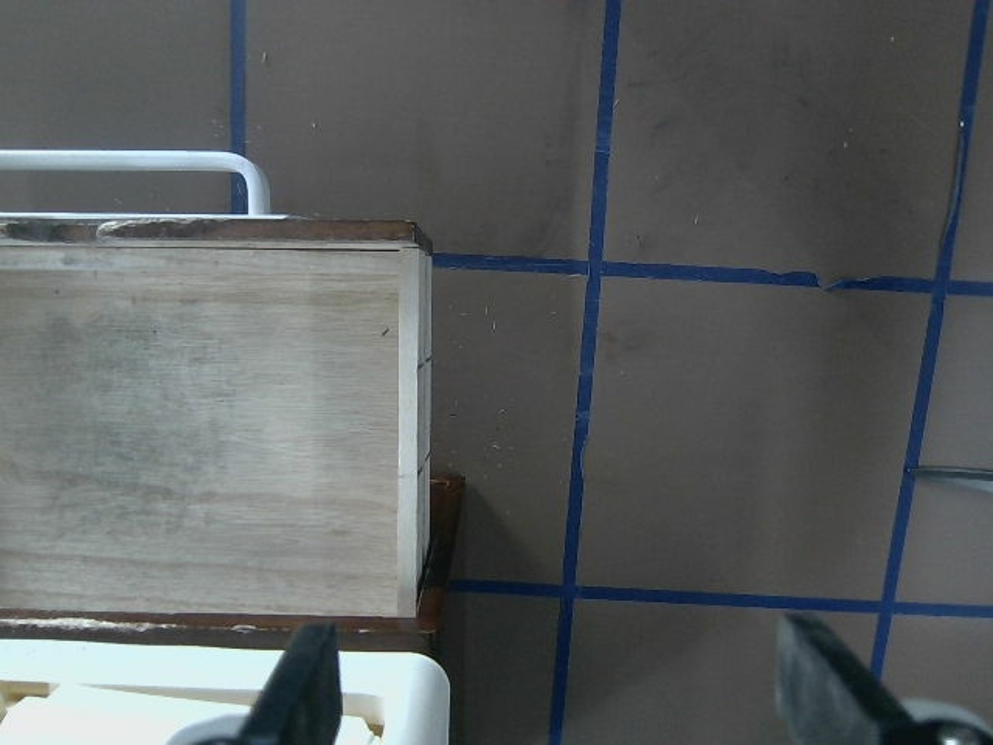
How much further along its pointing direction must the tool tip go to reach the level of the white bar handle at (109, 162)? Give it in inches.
7.7
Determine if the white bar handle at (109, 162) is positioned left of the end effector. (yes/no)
Yes.
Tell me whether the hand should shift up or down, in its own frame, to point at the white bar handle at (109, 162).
up
